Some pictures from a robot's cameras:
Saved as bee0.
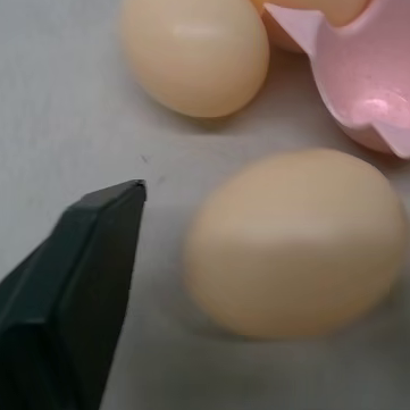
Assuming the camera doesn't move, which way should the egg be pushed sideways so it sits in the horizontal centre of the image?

left

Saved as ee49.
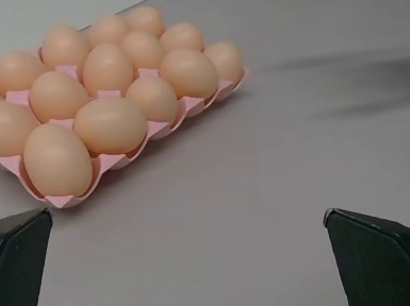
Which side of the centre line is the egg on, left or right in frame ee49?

left

